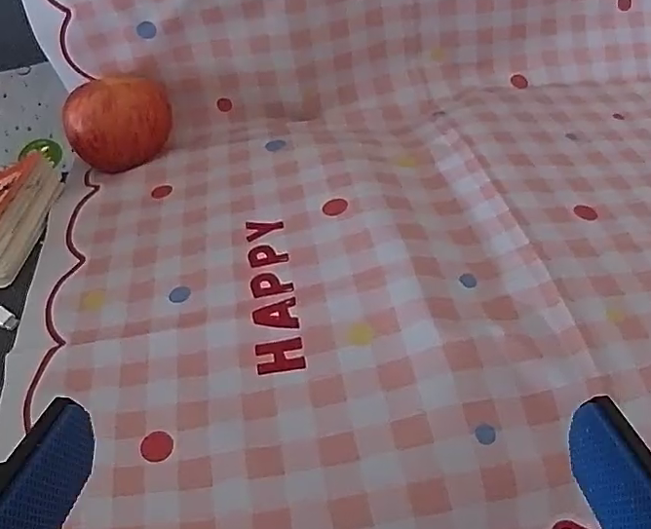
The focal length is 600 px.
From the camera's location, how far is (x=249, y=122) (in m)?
0.465

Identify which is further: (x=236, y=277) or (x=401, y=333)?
(x=236, y=277)

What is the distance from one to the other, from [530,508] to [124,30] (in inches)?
15.68

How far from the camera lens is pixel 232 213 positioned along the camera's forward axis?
0.360 m

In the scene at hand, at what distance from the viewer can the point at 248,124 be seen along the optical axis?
0.463 meters

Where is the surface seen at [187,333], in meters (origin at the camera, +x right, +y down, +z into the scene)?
(-0.069, 0.035, 0.294)

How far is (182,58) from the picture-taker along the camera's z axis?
0.425m

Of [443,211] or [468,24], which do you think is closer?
[443,211]

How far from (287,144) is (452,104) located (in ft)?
0.451

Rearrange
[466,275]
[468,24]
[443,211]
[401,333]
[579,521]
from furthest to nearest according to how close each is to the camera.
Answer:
1. [468,24]
2. [443,211]
3. [466,275]
4. [401,333]
5. [579,521]

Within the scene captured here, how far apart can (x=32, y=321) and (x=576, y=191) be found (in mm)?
330

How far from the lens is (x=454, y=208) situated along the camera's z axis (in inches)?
13.56

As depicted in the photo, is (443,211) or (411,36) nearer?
(443,211)

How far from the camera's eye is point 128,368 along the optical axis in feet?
0.923

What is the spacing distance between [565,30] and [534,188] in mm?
201

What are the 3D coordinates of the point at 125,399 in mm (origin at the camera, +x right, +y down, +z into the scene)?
(-94, 64, 267)

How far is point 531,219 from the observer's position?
324mm

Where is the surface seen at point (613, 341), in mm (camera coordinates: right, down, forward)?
(135, 37, 259)

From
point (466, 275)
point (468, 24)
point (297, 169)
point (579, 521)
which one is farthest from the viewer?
point (468, 24)

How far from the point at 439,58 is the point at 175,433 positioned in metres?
0.355

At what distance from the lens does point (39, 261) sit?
351 millimetres

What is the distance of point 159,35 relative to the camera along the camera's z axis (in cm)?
40.7

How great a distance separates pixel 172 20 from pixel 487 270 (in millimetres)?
281
